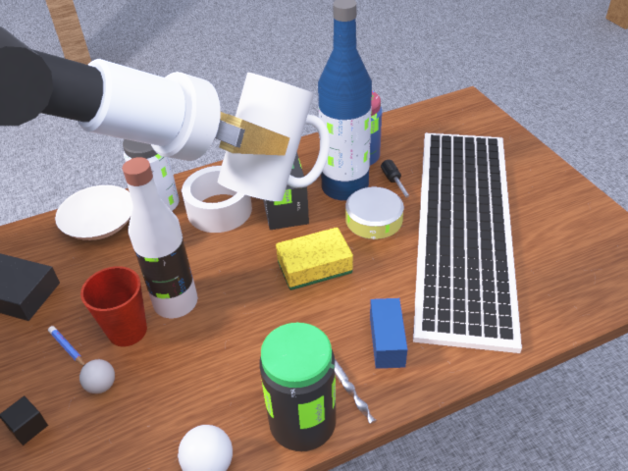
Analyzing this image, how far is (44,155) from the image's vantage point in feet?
8.22

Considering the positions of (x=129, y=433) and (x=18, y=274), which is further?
(x=18, y=274)

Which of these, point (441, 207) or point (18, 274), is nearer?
point (18, 274)

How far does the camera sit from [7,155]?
251.3 cm

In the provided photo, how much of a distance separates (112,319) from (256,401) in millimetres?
197

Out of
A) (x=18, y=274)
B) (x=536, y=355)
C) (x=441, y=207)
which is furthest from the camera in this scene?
(x=441, y=207)

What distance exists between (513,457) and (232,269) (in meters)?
1.02

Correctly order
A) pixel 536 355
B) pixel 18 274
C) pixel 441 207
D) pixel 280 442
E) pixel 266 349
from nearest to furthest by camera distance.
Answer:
pixel 266 349 → pixel 280 442 → pixel 536 355 → pixel 18 274 → pixel 441 207

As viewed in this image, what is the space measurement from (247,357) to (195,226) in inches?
10.05

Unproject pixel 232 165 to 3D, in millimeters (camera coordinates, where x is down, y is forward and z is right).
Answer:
(-66, 600, -77)

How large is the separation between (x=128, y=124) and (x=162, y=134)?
3.3cm

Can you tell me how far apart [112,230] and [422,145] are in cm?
52.7

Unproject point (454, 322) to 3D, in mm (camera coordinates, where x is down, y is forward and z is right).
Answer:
(109, 802, 177)

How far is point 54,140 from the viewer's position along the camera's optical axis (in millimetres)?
2573

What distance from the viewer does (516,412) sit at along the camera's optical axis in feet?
5.38

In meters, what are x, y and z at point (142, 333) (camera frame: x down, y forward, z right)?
(0.125, 0.813, -0.219)

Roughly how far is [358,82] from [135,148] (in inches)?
12.81

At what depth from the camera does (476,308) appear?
0.81m

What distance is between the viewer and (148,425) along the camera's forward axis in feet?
2.39

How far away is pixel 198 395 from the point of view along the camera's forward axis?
75.5cm

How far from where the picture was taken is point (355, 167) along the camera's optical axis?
95.2 centimetres

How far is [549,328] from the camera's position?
31.78 inches

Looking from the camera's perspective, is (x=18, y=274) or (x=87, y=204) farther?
(x=87, y=204)
